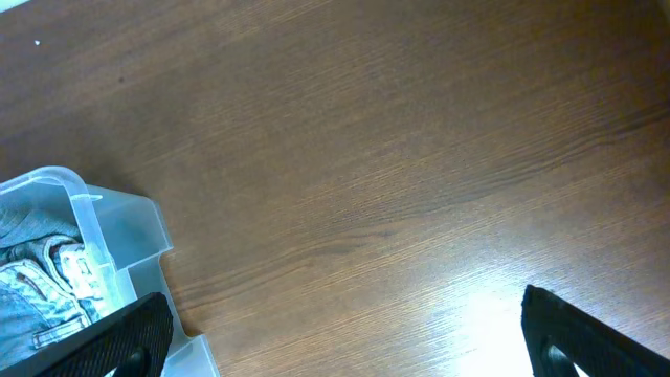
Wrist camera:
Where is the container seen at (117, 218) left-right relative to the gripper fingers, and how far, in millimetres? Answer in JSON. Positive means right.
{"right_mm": -190}
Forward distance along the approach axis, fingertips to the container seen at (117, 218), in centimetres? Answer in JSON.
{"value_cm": 18.5}
